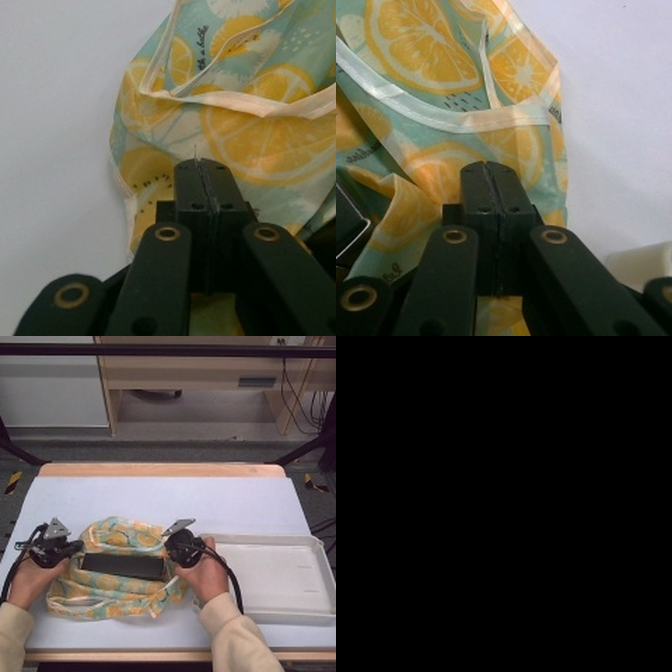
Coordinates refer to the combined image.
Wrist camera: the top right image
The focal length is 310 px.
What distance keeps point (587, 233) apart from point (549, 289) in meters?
0.087

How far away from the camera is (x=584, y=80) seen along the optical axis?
0.176 meters

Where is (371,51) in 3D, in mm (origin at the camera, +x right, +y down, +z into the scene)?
(-53, -47, 116)

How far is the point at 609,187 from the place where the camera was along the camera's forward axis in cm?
15.5

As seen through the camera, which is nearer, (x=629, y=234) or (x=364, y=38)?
(x=364, y=38)

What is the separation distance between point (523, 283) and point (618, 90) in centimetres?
13.6

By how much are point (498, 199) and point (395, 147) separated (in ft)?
0.128

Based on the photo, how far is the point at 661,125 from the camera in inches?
6.93

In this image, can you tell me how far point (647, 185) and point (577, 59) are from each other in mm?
79

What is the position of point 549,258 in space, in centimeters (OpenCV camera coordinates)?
(0.9, 1.9, 6.5)

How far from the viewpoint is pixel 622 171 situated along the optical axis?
6.29 inches

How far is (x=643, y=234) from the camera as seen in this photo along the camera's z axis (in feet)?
0.491

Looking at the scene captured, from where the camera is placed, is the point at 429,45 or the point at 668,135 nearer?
the point at 429,45

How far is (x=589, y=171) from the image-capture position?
6.13 inches

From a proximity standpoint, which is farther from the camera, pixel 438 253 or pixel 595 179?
pixel 595 179

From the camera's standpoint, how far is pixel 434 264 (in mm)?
60

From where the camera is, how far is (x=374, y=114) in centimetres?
9.9
